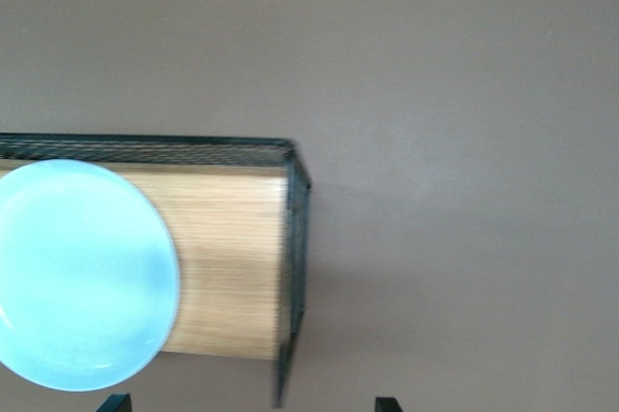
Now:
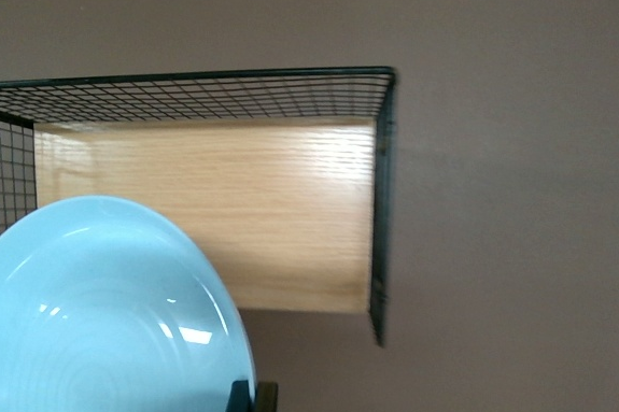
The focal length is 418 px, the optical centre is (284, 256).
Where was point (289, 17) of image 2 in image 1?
[233, 51]
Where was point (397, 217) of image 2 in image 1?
[335, 253]
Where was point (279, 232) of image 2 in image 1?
[200, 279]
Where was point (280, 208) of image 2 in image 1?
[202, 254]
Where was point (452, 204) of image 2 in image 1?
[388, 243]
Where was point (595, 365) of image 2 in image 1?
[519, 401]
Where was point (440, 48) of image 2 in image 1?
[380, 90]
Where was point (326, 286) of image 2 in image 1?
[246, 333]
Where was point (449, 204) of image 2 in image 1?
[385, 243]
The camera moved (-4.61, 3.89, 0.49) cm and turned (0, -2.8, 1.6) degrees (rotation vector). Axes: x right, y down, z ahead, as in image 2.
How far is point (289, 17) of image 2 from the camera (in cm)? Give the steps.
In image 1: (233, 51)
Lens distortion: small
Corrected for the turn = (233, 51) rotated by (0, 2.8, -1.6) degrees = (248, 53)
Shift in x = 248 − 289 = -41 px
Pixels from centre = 248 − 284 = -36 px
Depth = (focal length × move right − pixels from centre × move ahead) / shift = (418 × (-4.61) − (-36) × 0.49) / (-41) = (-1926.98 − (-17.64)) / (-41) = -1909.34 / (-41) = 46.6 cm
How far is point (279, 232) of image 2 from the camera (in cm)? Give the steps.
In image 1: (200, 279)
Lens distortion: small
Corrected for the turn = (200, 279) rotated by (0, 2.8, -1.6) degrees = (222, 281)
Shift in x = 222 − 279 = -57 px
Pixels from centre = 222 − 284 = -62 px
Depth = (focal length × move right − pixels from centre × move ahead) / shift = (418 × (-4.61) − (-62) × 0.49) / (-57) = (-1926.98 − (-30.38)) / (-57) = -1896.6 / (-57) = 33.3 cm
